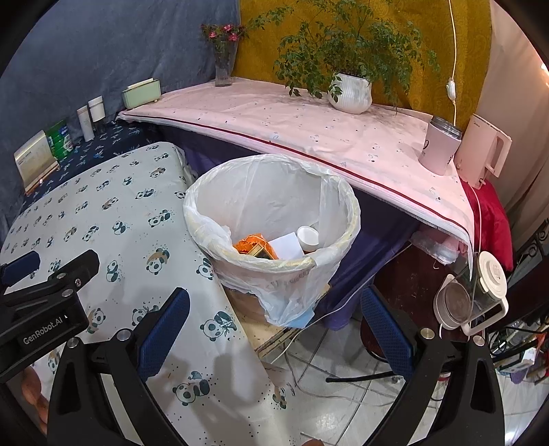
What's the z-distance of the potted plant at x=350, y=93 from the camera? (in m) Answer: 0.549
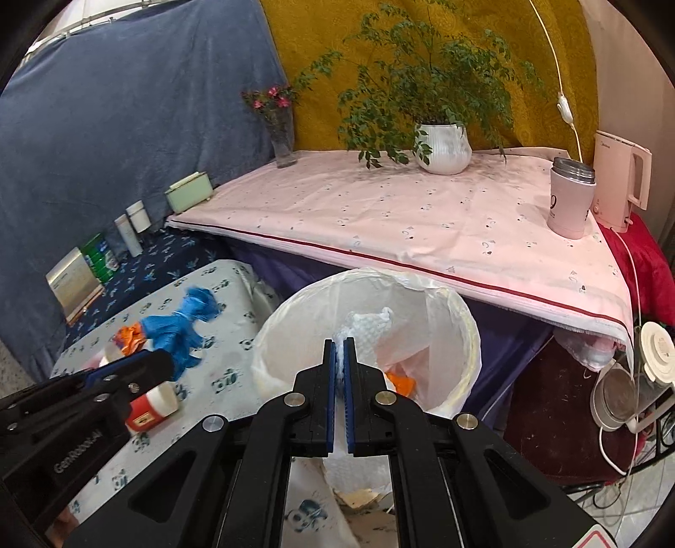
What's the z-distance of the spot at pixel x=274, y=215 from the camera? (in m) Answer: 0.525
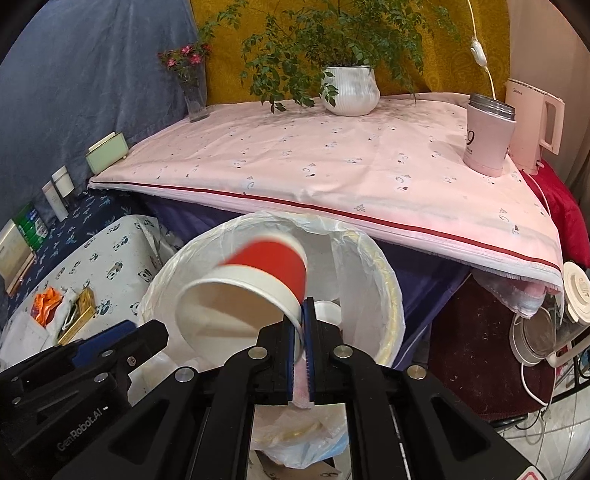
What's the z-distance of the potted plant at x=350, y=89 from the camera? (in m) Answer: 0.473
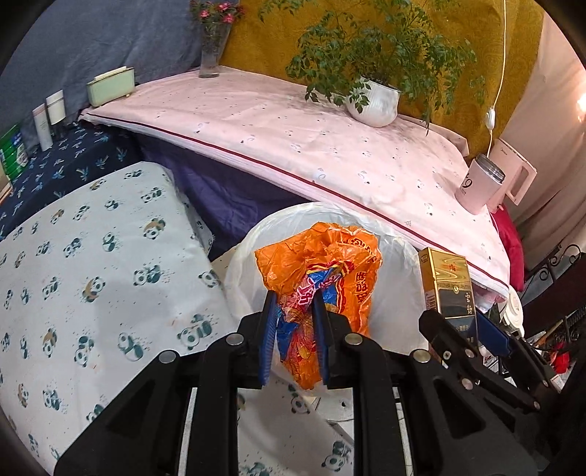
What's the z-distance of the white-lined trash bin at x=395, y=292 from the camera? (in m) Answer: 0.308
